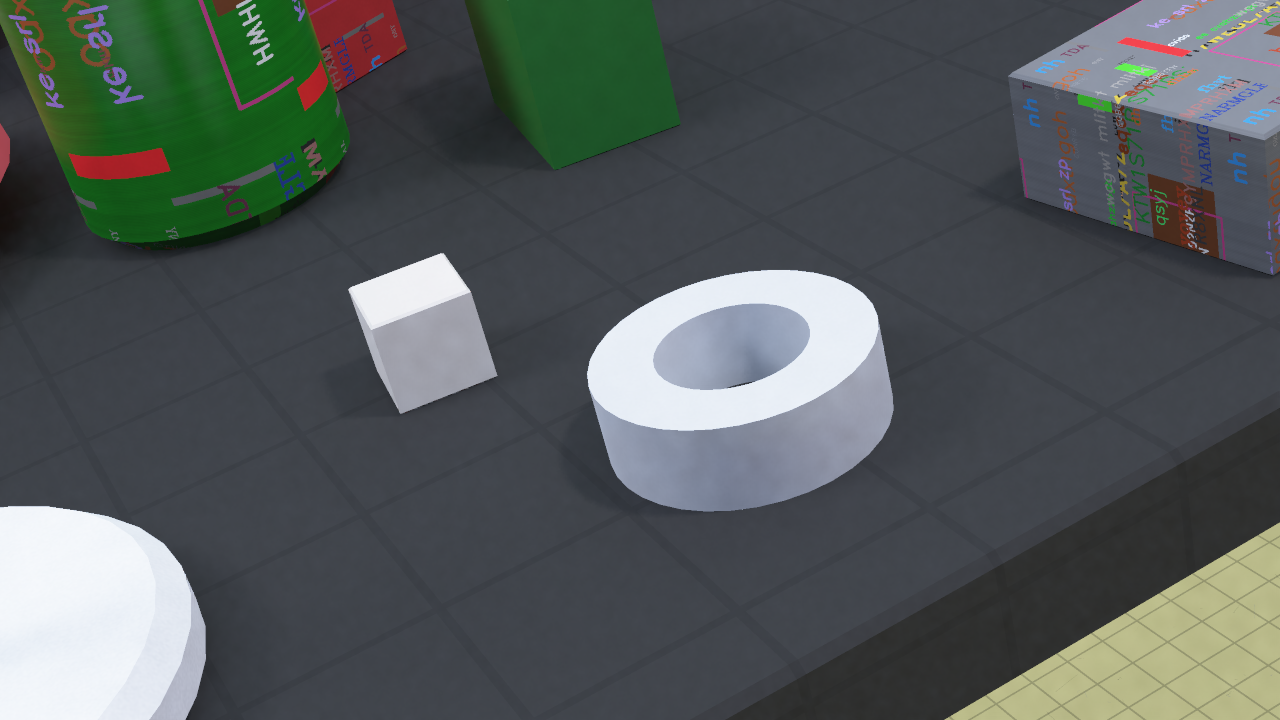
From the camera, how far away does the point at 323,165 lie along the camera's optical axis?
524mm

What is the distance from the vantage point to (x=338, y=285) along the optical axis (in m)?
0.476

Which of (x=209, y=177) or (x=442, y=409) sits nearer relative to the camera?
(x=442, y=409)

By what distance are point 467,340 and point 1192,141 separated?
0.526 feet

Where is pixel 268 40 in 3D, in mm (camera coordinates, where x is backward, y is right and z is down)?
(-501, -102, -87)

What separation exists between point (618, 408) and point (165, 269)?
20.3 cm

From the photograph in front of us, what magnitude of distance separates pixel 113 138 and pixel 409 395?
5.64 inches

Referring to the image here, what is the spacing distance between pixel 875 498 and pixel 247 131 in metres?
0.237

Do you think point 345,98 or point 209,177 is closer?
point 209,177

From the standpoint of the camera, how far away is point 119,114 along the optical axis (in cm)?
49.2

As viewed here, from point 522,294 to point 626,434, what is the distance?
10.2 cm

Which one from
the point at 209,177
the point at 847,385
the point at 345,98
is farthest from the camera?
the point at 345,98

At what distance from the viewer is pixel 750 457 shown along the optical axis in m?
0.344

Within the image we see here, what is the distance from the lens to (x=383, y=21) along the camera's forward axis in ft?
1.994

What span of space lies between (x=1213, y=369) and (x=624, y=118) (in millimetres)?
202

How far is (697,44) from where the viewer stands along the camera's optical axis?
1.846 feet

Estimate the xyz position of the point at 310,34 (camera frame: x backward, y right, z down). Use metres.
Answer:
(-0.523, -0.094, -0.093)

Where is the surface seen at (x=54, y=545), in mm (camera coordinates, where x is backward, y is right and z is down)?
(-362, -116, 37)

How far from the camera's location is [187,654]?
0.332 meters

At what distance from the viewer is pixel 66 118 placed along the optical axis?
0.500 meters

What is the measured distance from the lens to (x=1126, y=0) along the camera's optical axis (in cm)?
51.6

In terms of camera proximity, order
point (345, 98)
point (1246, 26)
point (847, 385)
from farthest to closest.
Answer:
point (345, 98)
point (1246, 26)
point (847, 385)

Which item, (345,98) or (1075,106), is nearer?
(1075,106)
